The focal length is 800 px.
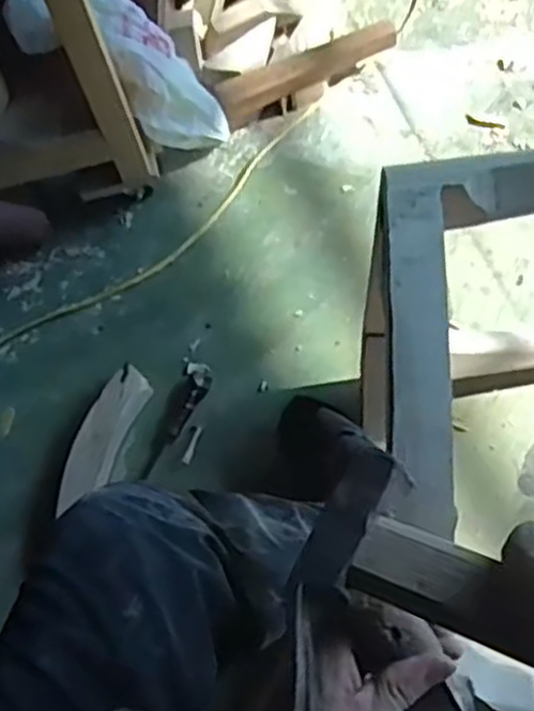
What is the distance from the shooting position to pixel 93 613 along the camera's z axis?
1.593ft

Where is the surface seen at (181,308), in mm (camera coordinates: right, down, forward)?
(-124, -69, 1177)

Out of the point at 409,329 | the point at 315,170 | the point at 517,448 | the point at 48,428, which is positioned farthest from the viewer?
the point at 315,170

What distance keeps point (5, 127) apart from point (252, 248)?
381mm

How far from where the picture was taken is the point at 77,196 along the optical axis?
121.5 cm

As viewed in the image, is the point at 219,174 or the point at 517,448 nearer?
the point at 517,448

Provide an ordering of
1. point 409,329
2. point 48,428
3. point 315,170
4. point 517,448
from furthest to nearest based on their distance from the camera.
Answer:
1. point 315,170
2. point 48,428
3. point 517,448
4. point 409,329

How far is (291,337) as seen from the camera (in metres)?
1.14

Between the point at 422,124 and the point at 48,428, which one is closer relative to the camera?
the point at 48,428

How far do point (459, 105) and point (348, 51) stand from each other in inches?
7.97

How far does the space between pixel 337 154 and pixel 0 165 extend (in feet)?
1.67

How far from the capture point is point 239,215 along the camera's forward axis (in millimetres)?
1256

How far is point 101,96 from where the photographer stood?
107.1cm

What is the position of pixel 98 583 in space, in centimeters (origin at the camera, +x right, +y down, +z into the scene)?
(-10.2, 13.9, 49.5)

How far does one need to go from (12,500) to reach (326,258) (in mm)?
566

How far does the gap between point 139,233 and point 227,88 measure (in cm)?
27.0

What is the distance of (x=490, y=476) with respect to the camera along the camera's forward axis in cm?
101.3

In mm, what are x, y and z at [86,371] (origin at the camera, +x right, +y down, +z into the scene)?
(-258, 23, 1161)

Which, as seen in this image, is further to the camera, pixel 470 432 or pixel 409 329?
pixel 470 432

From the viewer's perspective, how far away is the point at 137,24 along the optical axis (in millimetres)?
1079

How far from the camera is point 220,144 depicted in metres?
1.32

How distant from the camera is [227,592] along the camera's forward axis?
555 mm

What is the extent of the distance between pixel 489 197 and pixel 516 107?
78.7cm
